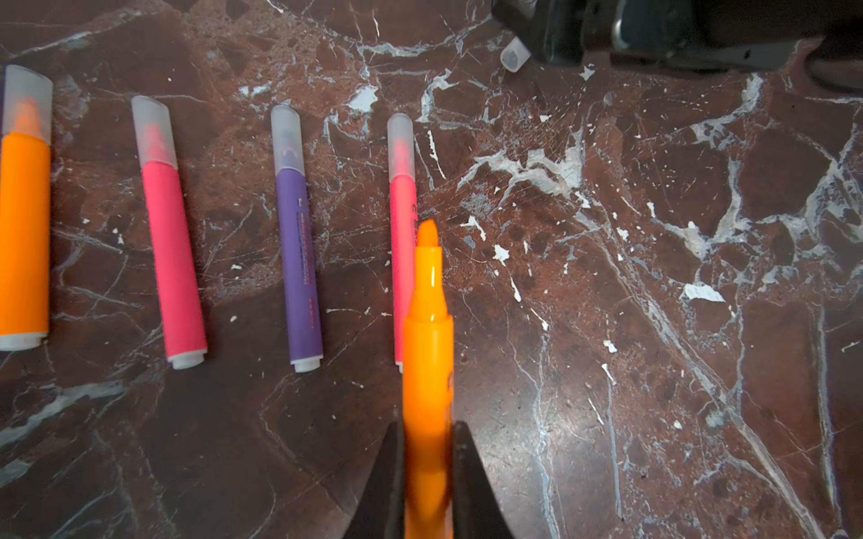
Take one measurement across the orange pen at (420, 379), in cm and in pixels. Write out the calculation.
Physical size ≈ 1.2 cm
Edges: (402, 379), (452, 379)
Size in pixels = 452 - 402 = 50 px
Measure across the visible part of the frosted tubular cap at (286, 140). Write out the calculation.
Physical size ≈ 3.6 cm
Edges: (284, 105), (289, 168)
Size in pixels = √((289 - 284)² + (168 - 105)²) = 63 px
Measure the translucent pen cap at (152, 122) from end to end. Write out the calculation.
Physical size ≈ 3.6 cm
Edges: (148, 97), (158, 161)
Size in pixels = √((158 - 148)² + (161 - 97)²) = 65 px
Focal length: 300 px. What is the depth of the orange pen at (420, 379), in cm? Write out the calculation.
Depth = focal length · physical size / size in pixels = 300 · 1.2 / 50 = 7.2 cm
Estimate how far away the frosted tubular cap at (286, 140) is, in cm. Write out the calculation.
Depth = focal length · physical size / size in pixels = 300 · 3.6 / 63 = 17.1 cm
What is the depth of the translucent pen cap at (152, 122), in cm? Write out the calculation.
Depth = focal length · physical size / size in pixels = 300 · 3.6 / 65 = 16.6 cm
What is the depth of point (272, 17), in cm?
19.3
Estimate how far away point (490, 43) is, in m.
0.209
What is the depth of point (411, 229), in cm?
16.5
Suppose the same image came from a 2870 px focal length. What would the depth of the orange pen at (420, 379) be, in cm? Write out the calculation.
Depth = focal length · physical size / size in pixels = 2870 · 1.2 / 50 = 68.9 cm
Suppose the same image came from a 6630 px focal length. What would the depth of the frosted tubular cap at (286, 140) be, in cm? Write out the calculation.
Depth = focal length · physical size / size in pixels = 6630 · 3.6 / 63 = 378.9 cm
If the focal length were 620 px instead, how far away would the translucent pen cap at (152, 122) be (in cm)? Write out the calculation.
Depth = focal length · physical size / size in pixels = 620 · 3.6 / 65 = 34.3 cm
